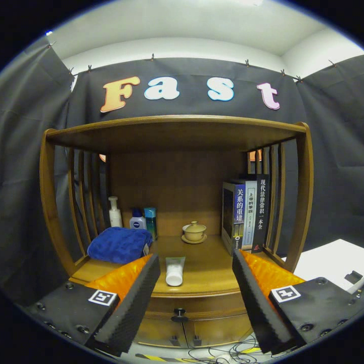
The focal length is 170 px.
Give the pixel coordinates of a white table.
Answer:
(335,262)

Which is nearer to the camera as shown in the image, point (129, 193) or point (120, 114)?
point (129, 193)

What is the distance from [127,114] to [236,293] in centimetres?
131.3

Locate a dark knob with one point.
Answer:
(179,314)

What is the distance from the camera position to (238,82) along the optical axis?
3.845 feet

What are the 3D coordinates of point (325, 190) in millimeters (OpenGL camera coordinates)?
(1113, -65, -939)

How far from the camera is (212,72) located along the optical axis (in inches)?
46.08

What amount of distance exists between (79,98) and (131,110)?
0.47 metres

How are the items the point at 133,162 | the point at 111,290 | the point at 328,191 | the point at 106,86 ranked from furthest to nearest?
the point at 106,86, the point at 328,191, the point at 133,162, the point at 111,290

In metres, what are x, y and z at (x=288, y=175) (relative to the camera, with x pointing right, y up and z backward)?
(0.785, 0.063, -1.048)

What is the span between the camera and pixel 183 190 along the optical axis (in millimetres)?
652

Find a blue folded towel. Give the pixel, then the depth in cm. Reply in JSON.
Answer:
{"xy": [119, 244], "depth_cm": 44.1}

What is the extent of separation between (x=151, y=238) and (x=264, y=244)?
38.9 centimetres

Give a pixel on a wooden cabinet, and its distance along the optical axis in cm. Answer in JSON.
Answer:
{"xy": [175, 131], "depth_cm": 35.5}

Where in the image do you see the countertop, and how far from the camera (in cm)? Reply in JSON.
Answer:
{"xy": [206, 267], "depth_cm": 39.2}

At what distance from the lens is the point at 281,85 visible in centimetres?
116.7

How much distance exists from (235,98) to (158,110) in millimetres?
647

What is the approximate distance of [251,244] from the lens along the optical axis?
431mm

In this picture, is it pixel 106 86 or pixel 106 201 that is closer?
pixel 106 201

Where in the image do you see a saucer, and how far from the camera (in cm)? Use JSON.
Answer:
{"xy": [194, 240], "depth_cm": 55.6}

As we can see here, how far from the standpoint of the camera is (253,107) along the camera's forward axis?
3.825 ft

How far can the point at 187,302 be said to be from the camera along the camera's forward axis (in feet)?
0.97

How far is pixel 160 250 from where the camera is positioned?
51.8 centimetres
